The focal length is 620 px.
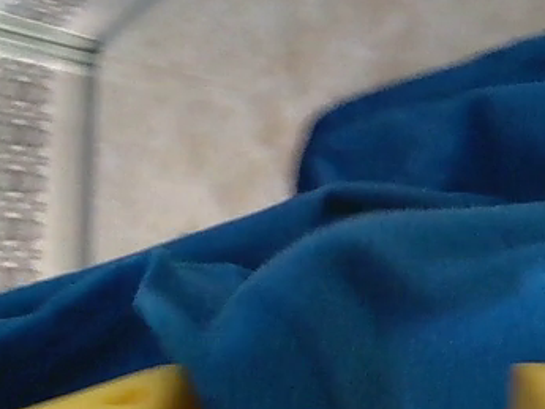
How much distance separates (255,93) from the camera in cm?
52.8

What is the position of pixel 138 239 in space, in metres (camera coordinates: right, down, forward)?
(-0.137, 0.035, 0.673)

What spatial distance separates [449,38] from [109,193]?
0.486 metres

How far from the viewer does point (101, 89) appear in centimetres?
79.5

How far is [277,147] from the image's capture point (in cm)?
49.7

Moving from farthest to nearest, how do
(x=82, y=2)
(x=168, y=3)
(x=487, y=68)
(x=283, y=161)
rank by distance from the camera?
1. (x=82, y=2)
2. (x=168, y=3)
3. (x=283, y=161)
4. (x=487, y=68)

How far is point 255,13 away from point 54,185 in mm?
418

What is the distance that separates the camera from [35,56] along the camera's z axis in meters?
0.840

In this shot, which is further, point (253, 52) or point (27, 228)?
point (27, 228)

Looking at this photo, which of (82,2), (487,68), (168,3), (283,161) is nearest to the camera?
(487,68)

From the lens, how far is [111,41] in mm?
790

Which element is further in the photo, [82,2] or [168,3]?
[82,2]

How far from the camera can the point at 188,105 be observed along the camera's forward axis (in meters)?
0.616

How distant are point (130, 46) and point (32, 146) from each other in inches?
7.63

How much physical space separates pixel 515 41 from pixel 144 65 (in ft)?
1.565

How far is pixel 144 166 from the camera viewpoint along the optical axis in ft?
2.233

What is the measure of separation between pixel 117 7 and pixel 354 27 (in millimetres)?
443

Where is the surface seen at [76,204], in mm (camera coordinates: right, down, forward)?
(-252, -2, 848)

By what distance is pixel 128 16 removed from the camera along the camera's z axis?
29.98 inches

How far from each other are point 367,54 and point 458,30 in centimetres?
7.9

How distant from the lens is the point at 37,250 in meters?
0.807

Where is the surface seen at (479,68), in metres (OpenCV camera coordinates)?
(0.114, -0.075, 0.328)

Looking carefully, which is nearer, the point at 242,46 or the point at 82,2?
the point at 242,46
